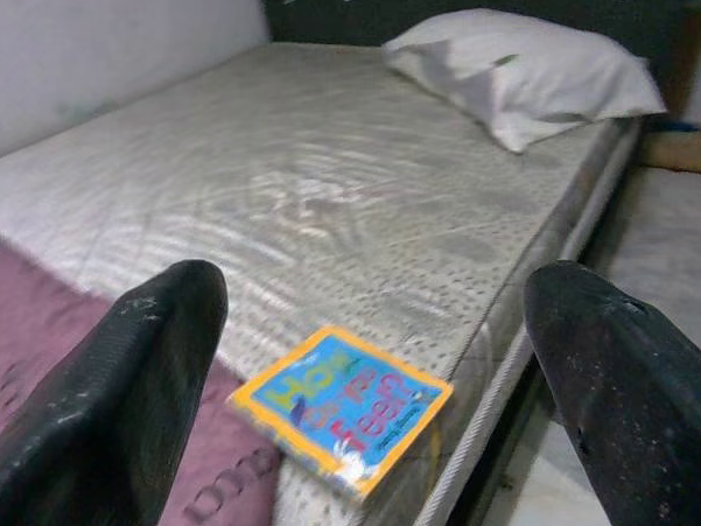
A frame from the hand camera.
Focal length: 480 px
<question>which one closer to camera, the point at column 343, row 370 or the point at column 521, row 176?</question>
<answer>The point at column 343, row 370.</answer>
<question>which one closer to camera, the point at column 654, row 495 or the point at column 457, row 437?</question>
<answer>The point at column 654, row 495.</answer>
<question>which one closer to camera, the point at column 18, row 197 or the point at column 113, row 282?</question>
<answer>The point at column 113, row 282.</answer>
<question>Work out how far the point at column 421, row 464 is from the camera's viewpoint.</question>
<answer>46.5 centimetres.</answer>
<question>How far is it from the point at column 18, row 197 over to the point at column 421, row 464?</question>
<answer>100.1 centimetres.</answer>
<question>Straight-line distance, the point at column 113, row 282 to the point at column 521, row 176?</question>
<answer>69.1 centimetres.</answer>
